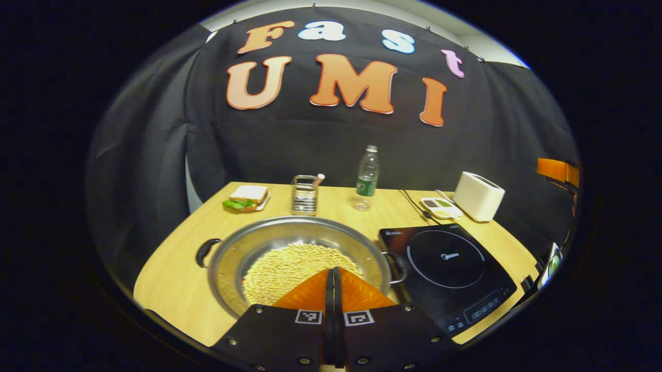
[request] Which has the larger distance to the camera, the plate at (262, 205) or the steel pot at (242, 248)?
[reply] The plate is the more distant one.
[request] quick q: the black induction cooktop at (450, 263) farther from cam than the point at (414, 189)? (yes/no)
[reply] no
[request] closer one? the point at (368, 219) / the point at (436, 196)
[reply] It looks like the point at (368, 219) is nearer.
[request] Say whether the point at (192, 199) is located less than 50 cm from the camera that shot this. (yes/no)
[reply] no
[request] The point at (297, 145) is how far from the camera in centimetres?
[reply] It's 70.6 cm away.
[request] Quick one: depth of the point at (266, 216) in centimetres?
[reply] Looks like 45.2 cm.
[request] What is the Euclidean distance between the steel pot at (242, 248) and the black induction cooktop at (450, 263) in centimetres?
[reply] Roughly 38.9 cm in a straight line.
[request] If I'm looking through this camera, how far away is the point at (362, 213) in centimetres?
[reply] Depth: 50.6 cm.
